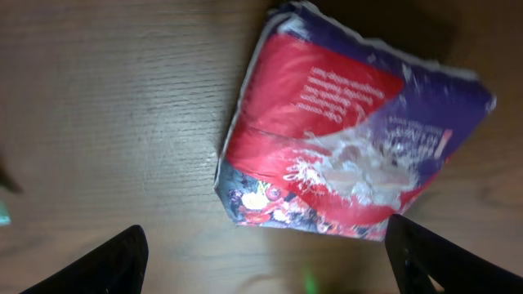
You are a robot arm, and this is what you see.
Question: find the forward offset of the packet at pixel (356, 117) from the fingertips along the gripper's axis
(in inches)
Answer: 2.3

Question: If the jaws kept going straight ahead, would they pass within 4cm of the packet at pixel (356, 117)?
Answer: no

